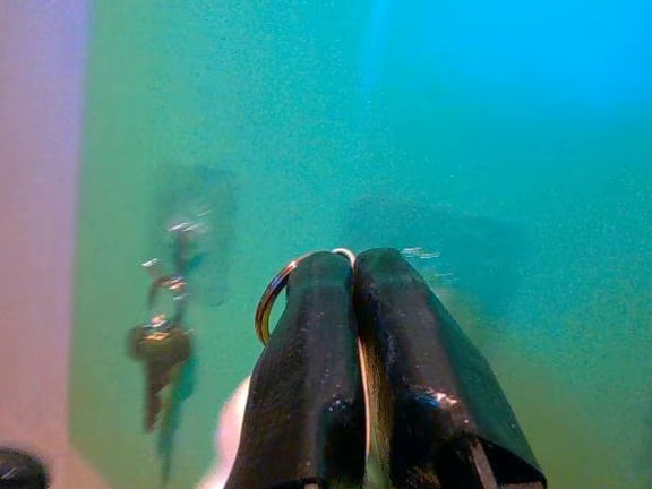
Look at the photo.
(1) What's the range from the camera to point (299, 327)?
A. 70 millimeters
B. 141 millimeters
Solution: A.
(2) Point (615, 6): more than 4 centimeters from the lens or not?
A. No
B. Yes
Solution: B.
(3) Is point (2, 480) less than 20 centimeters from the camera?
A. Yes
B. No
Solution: A.
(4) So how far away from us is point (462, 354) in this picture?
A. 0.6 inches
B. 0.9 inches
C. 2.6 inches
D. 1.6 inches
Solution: C.
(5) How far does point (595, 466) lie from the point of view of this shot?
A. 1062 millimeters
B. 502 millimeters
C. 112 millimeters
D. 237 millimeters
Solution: C.
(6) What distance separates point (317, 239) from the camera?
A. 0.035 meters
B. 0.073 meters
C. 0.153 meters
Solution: C.
